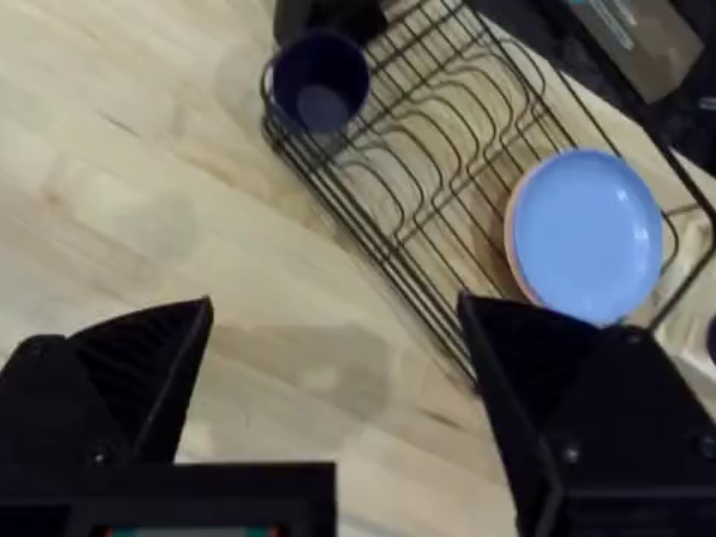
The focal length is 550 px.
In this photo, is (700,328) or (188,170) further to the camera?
(700,328)

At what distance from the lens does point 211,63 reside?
0.50 meters

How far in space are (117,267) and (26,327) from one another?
0.08 meters

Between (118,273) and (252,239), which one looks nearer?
(118,273)

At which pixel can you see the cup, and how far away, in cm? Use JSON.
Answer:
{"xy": [319, 82], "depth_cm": 50.3}

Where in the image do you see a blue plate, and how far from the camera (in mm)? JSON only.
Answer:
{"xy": [585, 231], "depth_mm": 578}

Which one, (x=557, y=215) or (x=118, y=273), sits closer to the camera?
(x=118, y=273)

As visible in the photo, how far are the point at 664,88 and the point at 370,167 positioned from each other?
182.9 cm

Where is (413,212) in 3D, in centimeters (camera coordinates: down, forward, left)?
(-5.6, 55.2, -5.6)

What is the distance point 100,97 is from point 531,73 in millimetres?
454

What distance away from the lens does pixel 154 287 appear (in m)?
0.46

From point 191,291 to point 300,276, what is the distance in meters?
0.10

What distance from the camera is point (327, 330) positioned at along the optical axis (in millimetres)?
507

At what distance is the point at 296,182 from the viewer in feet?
1.68

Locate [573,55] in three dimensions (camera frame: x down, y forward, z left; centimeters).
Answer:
(-74.3, 193.7, -74.9)

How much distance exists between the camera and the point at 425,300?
54.9cm

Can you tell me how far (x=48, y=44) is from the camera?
449mm

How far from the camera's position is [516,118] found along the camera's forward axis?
2.000ft

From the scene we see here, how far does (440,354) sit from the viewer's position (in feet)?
1.79
